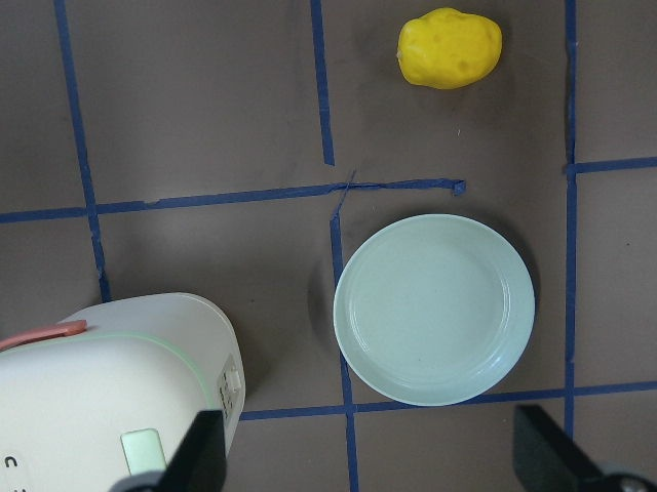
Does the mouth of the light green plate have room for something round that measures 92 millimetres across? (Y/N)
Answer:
Y
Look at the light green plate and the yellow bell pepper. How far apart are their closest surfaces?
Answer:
115 millimetres
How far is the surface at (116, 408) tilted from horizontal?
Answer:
6°
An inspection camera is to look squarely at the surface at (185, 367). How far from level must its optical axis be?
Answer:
18°
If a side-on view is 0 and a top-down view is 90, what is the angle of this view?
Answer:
79°
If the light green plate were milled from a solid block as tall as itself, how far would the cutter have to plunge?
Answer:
14 millimetres
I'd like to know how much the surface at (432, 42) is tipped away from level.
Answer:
7°
